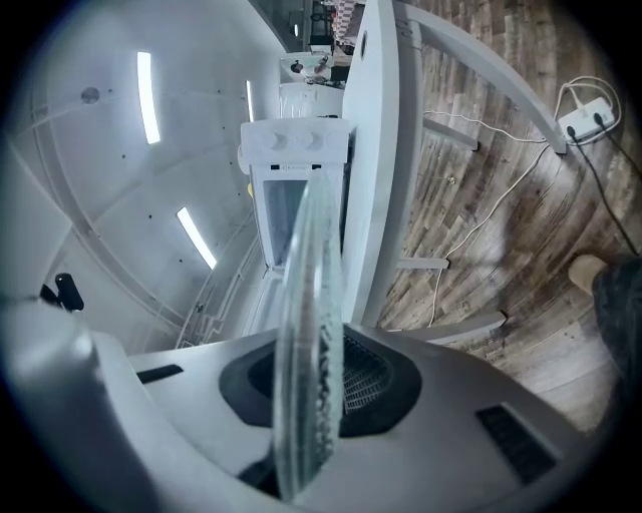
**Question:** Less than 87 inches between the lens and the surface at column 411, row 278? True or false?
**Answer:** true

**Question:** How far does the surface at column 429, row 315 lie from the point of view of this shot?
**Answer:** 937 millimeters

